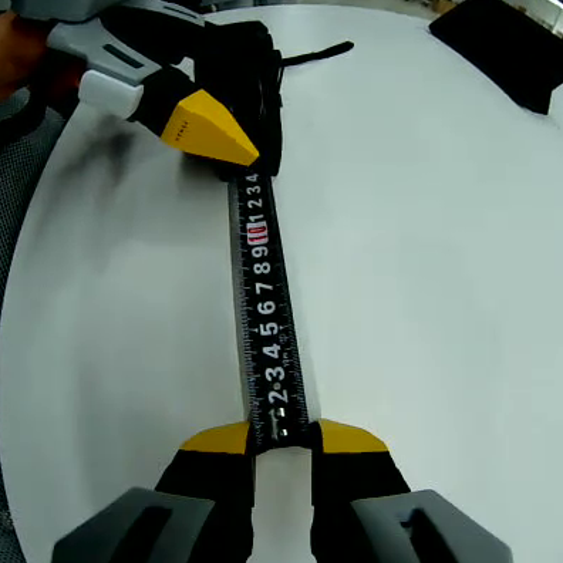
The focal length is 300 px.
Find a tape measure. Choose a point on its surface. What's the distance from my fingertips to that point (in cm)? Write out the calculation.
Where the fingertips would meet: at (292, 409), depth: about 12.5 cm
Tape measure: at (270, 360), depth: about 11.2 cm
Forward = object depth - fingertip depth = 11.2 - 12.5 = -1.3 cm
Right of the fingertips: about -0.9 cm
Down from the fingertips: about -2.8 cm
Straight-line distance = sqrt(forward^2 + right^2 + down^2) = sqrt((-1.3)^2 + (-0.9)^2 + (-2.8)^2) = 3.2 cm
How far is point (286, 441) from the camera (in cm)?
9.9
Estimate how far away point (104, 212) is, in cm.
17.6
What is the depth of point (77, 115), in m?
0.236
